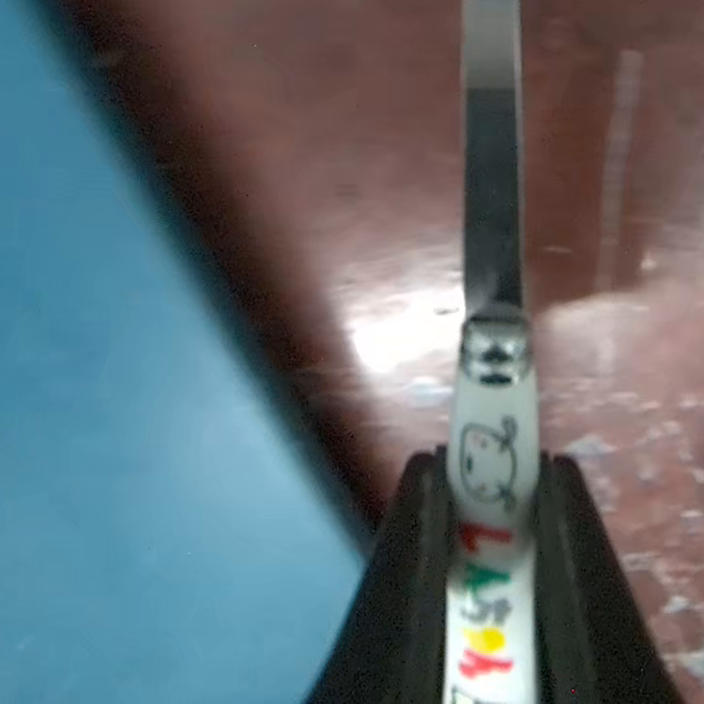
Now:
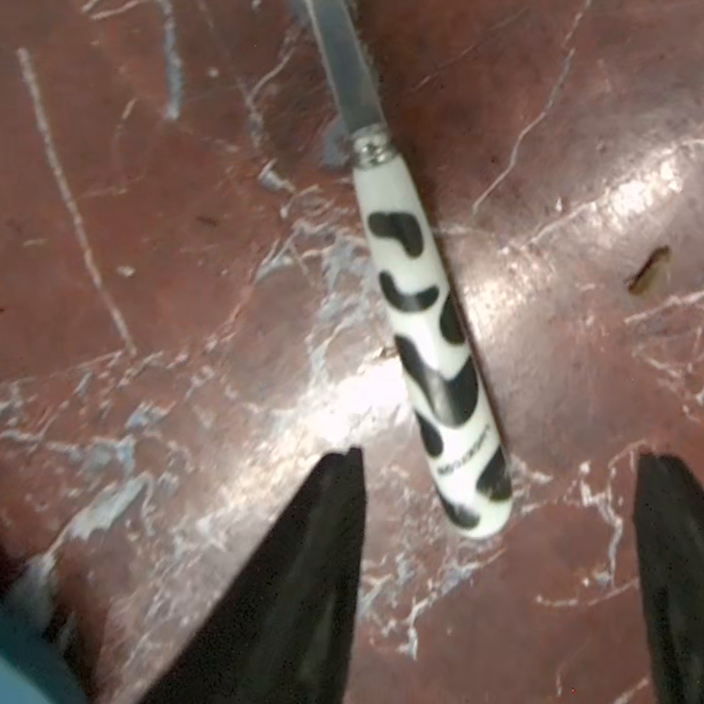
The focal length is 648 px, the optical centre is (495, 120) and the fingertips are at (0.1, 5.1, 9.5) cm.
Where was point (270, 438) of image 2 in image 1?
[702, 509]
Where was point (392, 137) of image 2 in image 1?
out of view
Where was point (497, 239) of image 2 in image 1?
out of view
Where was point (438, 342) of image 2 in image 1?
out of view
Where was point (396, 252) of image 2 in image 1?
out of view
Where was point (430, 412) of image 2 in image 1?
out of view
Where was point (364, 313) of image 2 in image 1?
out of view
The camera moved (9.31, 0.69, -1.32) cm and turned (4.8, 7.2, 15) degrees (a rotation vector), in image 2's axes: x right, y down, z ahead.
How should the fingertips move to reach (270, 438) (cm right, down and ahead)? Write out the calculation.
Match in image 1: (702, 509)
Lens distortion: small
With the camera's turn undone = (702, 509) rotated by (-4.8, -7.2, -15) degrees = (724, 509)
Shift in x = 724 - 270 = 454 px
Pixels from centre = 724 - 495 = 229 px
Depth = (focal length * move right - pixels from centre * move ahead) / shift = (648 * 9.31 - 229 * (-1.32)) / 454 = (6032.88 - (-302.28)) / 454 = 6335.16 / 454 = 14.0 cm
Right of the camera ~ -4.8 cm
Down from the camera ~ 6.4 cm
From the fingertips = (right, down, depth) - fingertips = (-4.8, 6.4, 14.0) - (0.1, 5.1, 9.5) = (-4.9, 1.3, 4.5) cm
Would the fingertips close on that exact spot? no
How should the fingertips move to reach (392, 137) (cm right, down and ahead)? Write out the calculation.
Match in image 1: out of view, so can't triangulate
Depth ~ 12.6 cm
Right of the camera = (x - centre x) * depth / focal length = (392 - 495) * 12.6 / 648 = -2.0 cm
Down from the camera = (y - centre y) * depth / focal length = (137 - 120) * 12.6 / 648 = 0.3 cm
From the fingertips = (right, down, depth) - fingertips = (-2.0, 0.3, 12.6) - (0.1, 5.1, 9.5) = (-2.1, -4.8, 3.1) cm
Would the fingertips close on that exact spot? no
